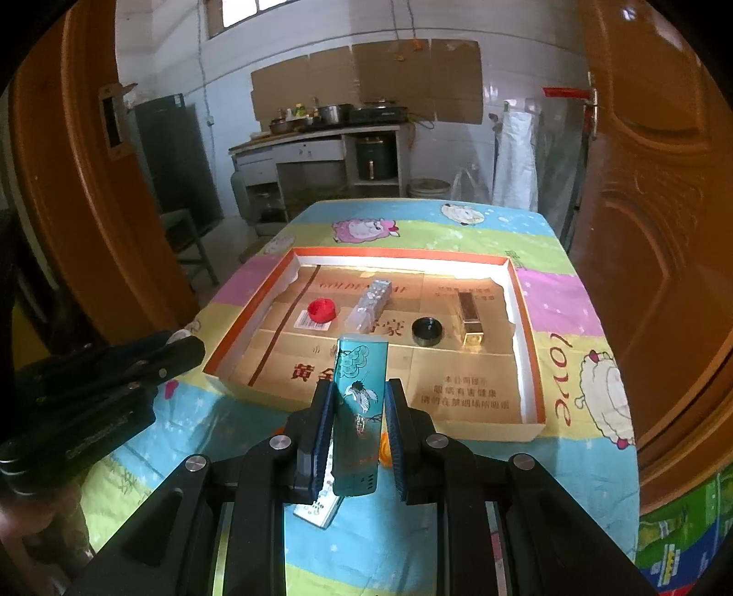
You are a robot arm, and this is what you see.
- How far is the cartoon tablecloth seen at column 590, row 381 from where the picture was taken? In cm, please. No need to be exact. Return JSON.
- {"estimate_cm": 21}
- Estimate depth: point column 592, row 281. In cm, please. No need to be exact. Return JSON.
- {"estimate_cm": 70}
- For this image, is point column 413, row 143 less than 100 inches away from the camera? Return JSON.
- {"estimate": true}
